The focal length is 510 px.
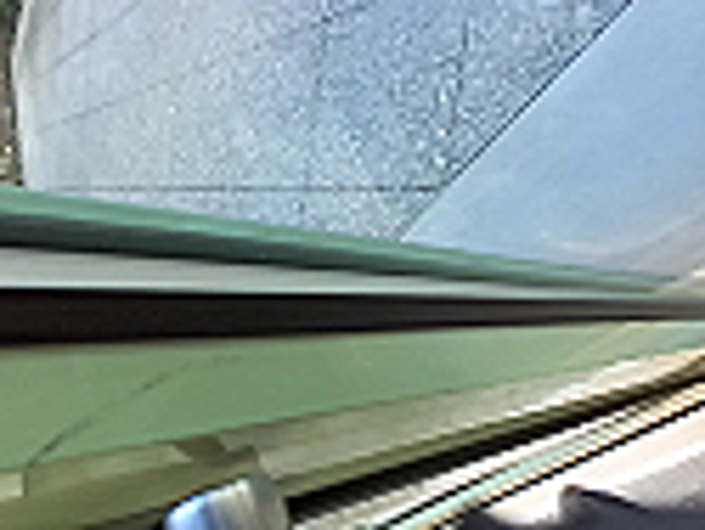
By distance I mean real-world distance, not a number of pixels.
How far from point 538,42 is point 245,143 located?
101.6cm

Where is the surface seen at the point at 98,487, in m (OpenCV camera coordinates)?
(-0.082, 0.072, 0.162)

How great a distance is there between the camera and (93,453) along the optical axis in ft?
0.523

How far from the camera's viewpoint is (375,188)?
1.407 m

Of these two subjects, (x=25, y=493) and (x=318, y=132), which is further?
(x=318, y=132)

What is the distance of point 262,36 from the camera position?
5.528 ft

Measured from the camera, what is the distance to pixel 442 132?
126.1 centimetres

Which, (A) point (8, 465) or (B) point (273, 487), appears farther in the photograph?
(B) point (273, 487)

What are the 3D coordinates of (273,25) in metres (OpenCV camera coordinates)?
(-0.257, -0.779, 1.644)

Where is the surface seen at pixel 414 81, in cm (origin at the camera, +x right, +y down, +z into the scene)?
(15.5, -46.3, 129.4)

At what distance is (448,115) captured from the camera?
124.1 centimetres

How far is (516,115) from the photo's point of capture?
1.133 metres

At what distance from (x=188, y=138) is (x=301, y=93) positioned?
65.3 cm

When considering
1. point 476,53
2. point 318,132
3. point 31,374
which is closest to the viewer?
point 31,374

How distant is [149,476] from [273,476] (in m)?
0.047

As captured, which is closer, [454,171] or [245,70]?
[454,171]

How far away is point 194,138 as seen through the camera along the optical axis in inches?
77.37

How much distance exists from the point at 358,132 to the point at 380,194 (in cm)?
18.9

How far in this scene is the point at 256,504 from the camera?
0.162 metres

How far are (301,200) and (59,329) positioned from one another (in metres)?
1.453

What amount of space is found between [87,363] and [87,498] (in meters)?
0.046

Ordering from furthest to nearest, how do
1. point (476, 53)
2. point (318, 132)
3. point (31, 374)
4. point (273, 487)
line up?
point (318, 132), point (476, 53), point (273, 487), point (31, 374)

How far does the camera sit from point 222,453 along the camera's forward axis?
0.187 m
